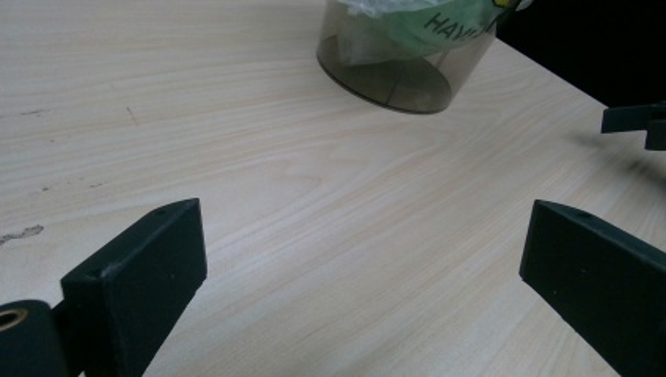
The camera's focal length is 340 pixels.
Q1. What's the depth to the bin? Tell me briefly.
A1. 0.265 meters or so.

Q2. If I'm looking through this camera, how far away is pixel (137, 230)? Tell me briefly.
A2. Its depth is about 0.072 meters.

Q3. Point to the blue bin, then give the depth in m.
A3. I can't answer that: there isn't a blue bin in the photo.

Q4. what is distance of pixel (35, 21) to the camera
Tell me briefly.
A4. Around 0.241 meters.

